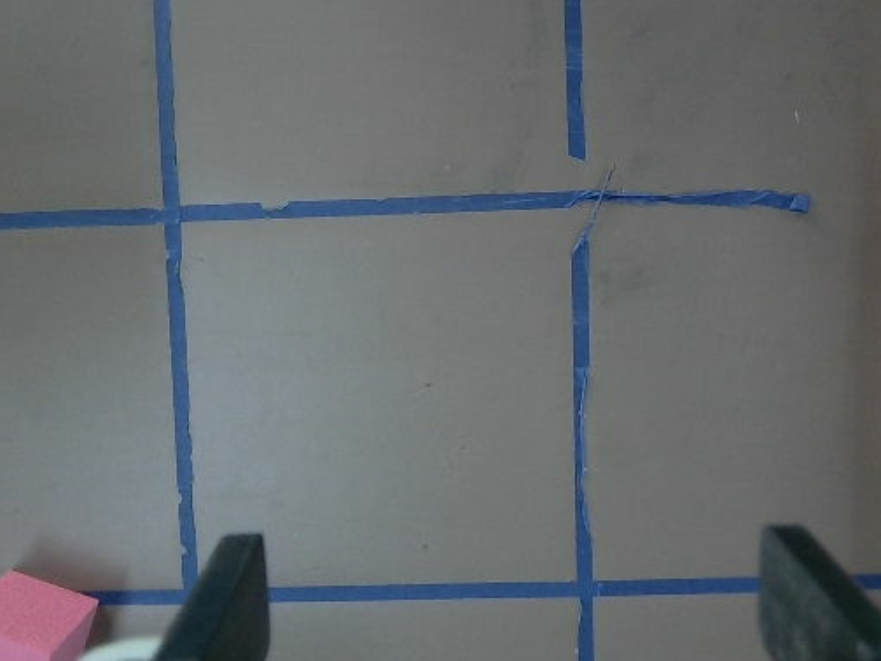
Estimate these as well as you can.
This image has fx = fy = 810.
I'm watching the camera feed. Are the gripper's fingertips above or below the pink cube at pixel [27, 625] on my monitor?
above

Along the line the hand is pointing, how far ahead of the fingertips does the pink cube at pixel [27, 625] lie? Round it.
28cm

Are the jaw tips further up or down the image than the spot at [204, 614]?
up

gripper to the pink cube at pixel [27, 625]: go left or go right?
left

